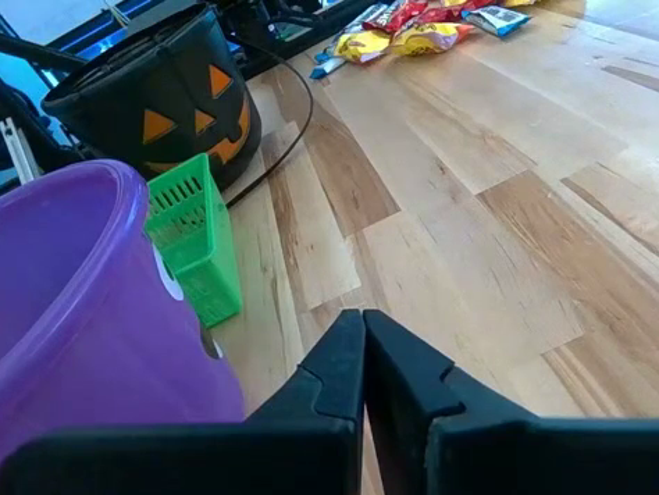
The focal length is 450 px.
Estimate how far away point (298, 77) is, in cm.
58.5
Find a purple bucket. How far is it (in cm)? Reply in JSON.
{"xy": [28, 377], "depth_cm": 11.0}
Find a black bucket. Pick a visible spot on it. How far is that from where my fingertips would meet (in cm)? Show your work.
Where the fingertips would meet: pixel (368, 328), depth: about 10.9 cm
Black bucket: pixel (155, 103), depth: about 35.5 cm
Ahead = object depth - fingertip depth = 35.5 - 10.9 = 24.6 cm
Right of the fingertips: about -14.5 cm
Down from the fingertips: about -13.6 cm
Straight-line distance = sqrt(ahead^2 + right^2 + down^2) = sqrt(24.6^2 + (-14.5)^2 + (-13.6)^2) = 31.6 cm
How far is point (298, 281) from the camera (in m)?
0.299
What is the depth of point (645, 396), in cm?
17.0
